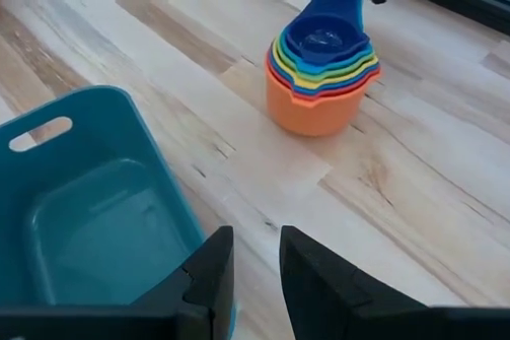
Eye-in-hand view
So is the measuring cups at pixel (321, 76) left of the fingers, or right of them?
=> right
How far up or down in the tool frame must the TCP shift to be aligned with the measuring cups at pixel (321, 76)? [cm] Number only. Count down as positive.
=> -4.6
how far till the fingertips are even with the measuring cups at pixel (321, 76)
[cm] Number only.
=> 15.0
